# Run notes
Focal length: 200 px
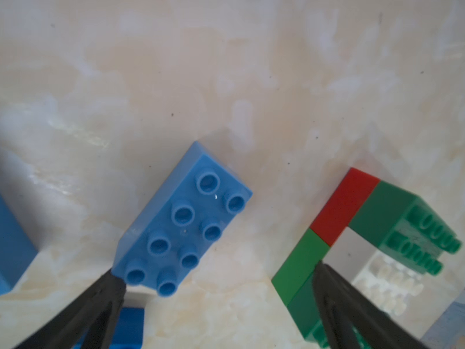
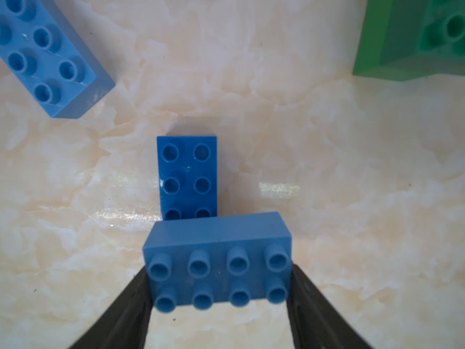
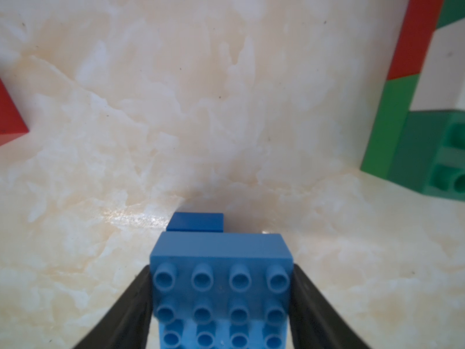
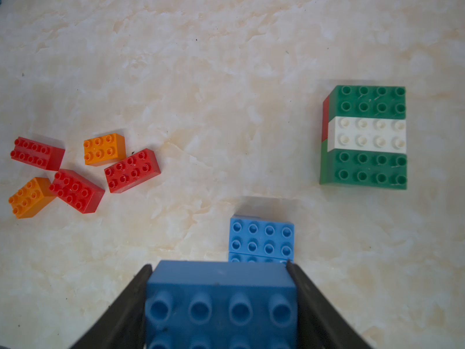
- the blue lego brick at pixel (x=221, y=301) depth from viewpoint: 77 millimeters
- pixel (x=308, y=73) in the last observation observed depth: 259 millimeters
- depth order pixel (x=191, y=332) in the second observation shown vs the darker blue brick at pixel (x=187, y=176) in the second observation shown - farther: pixel (x=191, y=332) in the second observation shown
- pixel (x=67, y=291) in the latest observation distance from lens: 251 millimeters
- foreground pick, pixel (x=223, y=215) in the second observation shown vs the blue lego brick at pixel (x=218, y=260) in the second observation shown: the blue lego brick at pixel (x=218, y=260) in the second observation shown
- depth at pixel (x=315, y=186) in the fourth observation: 240 millimeters
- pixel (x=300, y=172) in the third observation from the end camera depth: 130 millimeters
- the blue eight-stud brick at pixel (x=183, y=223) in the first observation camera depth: 80 millimeters
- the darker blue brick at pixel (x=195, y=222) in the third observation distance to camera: 111 millimeters
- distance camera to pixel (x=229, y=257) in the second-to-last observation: 81 millimeters
